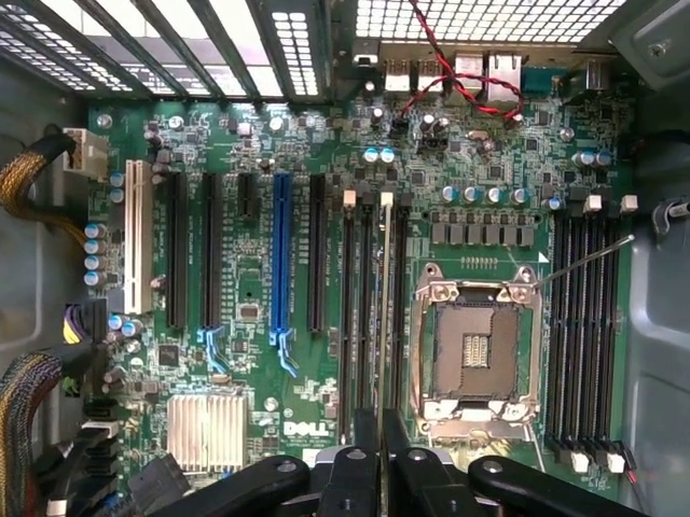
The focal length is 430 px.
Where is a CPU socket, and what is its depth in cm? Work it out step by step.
Pixel: (473, 349)
Edges: (472, 434), (478, 282)
Apparent size = √((478 - 472)² + (434 - 282)²) = 152 px
True size ≈ 8.9 cm
Distance from the camera = focal length · true size / apparent size = 430 · 8.9 / 152 = 25.2 cm
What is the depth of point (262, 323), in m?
0.252
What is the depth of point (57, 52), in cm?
18.8
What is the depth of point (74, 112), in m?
0.241
